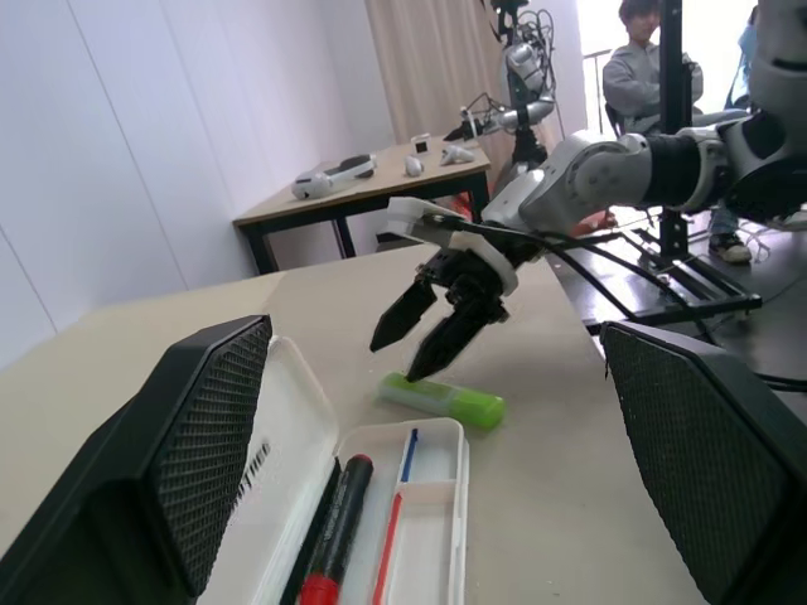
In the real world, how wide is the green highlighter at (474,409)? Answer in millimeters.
22 mm

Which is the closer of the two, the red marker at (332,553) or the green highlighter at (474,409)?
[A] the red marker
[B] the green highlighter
A

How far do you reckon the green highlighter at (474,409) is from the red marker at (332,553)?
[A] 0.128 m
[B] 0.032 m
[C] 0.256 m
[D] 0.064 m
A

